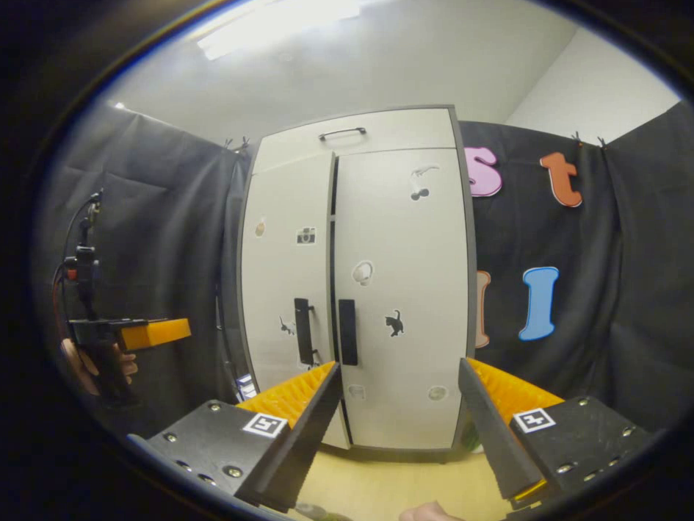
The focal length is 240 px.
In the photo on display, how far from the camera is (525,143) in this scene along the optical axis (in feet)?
2.099

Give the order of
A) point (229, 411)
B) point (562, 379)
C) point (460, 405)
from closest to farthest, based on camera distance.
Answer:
point (229, 411), point (460, 405), point (562, 379)

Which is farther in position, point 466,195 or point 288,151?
point 288,151

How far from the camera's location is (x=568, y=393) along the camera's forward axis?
0.508 meters

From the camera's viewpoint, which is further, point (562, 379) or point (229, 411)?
point (562, 379)

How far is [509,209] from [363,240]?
0.591 m

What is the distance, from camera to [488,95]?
136.8cm

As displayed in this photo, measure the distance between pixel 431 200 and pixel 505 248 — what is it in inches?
18.28

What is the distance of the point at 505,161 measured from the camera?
2.167 feet

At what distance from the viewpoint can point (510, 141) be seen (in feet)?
2.165

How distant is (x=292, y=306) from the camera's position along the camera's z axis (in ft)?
1.460

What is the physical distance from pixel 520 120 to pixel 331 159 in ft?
7.357

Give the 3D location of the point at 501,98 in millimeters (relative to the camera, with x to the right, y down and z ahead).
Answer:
(1308, -1777, 1344)

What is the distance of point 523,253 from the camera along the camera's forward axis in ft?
2.072

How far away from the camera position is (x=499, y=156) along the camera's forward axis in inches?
26.34

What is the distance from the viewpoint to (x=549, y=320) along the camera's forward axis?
585 millimetres

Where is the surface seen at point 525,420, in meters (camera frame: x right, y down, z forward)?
(0.062, 0.069, 0.049)

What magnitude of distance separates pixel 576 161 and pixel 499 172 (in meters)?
0.437

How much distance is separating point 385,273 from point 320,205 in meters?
0.194

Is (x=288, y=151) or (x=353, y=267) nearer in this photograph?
(x=353, y=267)

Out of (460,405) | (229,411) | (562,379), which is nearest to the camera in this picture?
(229,411)

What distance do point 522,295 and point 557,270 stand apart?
18.1cm

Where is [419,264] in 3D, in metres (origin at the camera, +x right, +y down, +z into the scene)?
(0.122, 0.007, 0.383)
